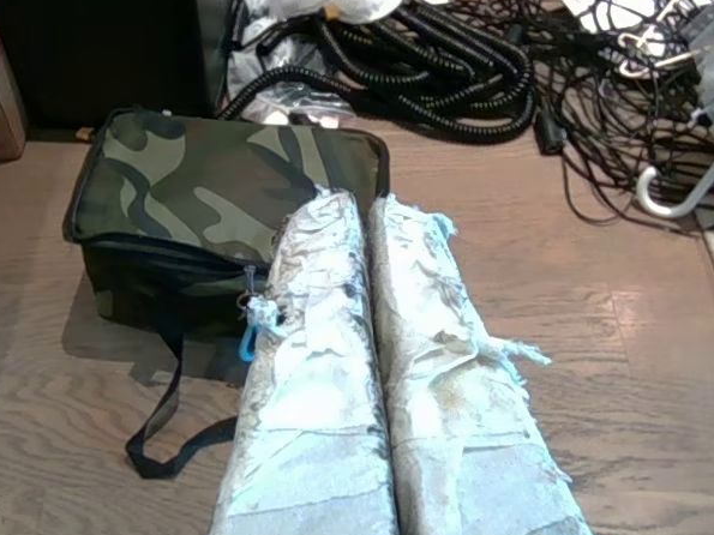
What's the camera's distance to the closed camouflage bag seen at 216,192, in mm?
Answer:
780
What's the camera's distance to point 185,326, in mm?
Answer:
827
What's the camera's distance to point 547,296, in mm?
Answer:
931
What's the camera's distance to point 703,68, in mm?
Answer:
924
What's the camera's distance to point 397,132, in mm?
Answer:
1085
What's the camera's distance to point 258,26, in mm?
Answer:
1109
